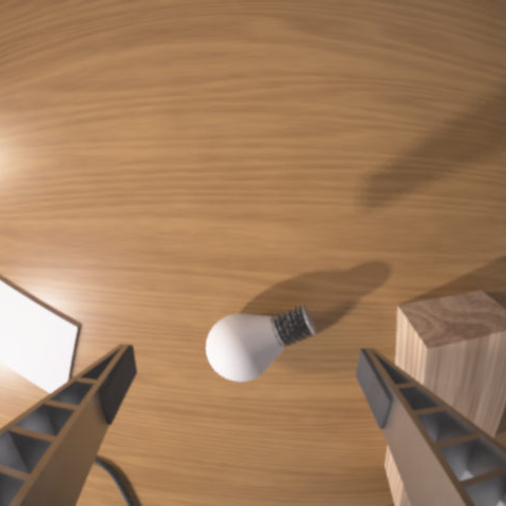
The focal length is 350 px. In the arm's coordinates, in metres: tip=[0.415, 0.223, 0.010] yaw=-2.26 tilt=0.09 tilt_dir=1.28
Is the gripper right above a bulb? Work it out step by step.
Bulb: pixel (255, 342)
Where the gripper would land: (256, 302)
Gap right in the picture ≈ 0.002 m
Gap up in the picture ≈ -0.007 m
Picture right, in the arm's axes = (cos(yaw), sin(yaw)) = (cos(-2.26), sin(-2.26)) = (-0.636, -0.772)
Picture up, in the arm's axes = (-sin(yaw), cos(yaw)) = (0.772, -0.636)
Move = gap right · picture right + gap up · picture up = 0.002 · (-0.636, -0.772) + (-0.007) · (0.772, -0.636) = (-0.007, 0.003) m
Goal = tip + move = (0.415, 0.223) + (-0.007, 0.003) = (0.408, 0.226) m
Distance to move = √((-0.007)² + 0.003²) = 0.008 m
Lined up (within 0.02 m)? 0.008 < 0.02, so yes
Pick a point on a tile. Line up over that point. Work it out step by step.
Tile: pixel (31, 336)
Where the gripper would land: (256, 302)
Gap right in the picture ≈ -0.152 m
Gap up in the picture ≈ -0.037 m
Picture right, in the arm's axes = (cos(yaw), sin(yaw)) = (cos(-2.26), sin(-2.26)) = (-0.636, -0.772)
Picture up, in the arm's axes = (-sin(yaw), cos(yaw)) = (0.772, -0.636)
Move = gap right · picture right + gap up · picture up = -0.152 · (-0.636, -0.772) + (-0.037) · (0.772, -0.636) = (0.068, 0.141) m
Goal = tip + move = (0.415, 0.223) + (0.068, 0.141) = (0.483, 0.364) m
Distance to move = √(0.068² + 0.141²) = 0.157 m
Lined up to begin with (within 0.02 m)? 0.157 ≥ 0.02, so no
